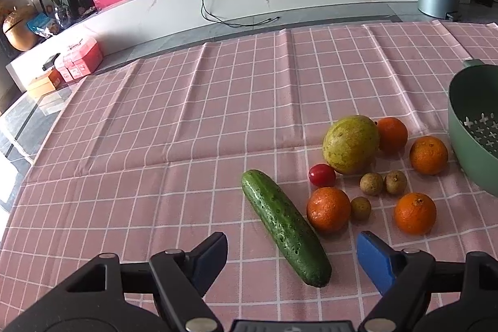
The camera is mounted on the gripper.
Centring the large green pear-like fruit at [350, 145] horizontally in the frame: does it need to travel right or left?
left
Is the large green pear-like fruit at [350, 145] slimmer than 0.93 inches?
no
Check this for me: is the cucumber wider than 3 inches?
no
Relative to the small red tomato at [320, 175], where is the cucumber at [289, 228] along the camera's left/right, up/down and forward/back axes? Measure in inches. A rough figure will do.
left 1 inch; down 2 inches; back 2 inches
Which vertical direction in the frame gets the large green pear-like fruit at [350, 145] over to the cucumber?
down
